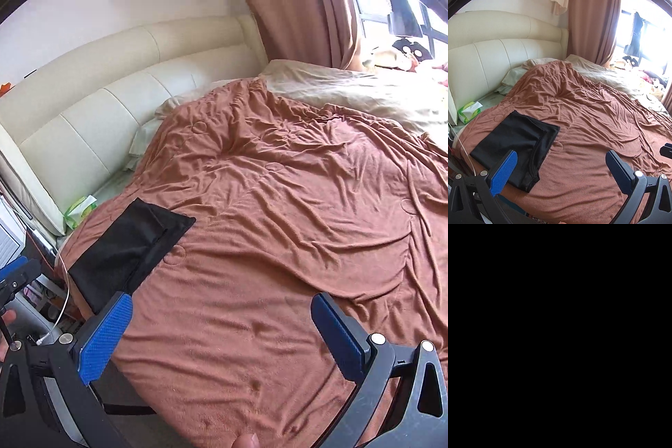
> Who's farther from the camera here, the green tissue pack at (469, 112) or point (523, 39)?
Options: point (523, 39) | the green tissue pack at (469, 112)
point (523, 39)
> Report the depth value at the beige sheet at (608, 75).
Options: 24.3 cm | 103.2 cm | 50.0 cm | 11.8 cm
103.2 cm
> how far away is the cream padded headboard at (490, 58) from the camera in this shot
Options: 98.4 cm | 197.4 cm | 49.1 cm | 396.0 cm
49.1 cm
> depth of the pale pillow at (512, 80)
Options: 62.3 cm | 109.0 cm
62.3 cm
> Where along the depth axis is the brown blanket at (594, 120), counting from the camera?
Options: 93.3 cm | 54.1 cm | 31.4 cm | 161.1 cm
54.1 cm
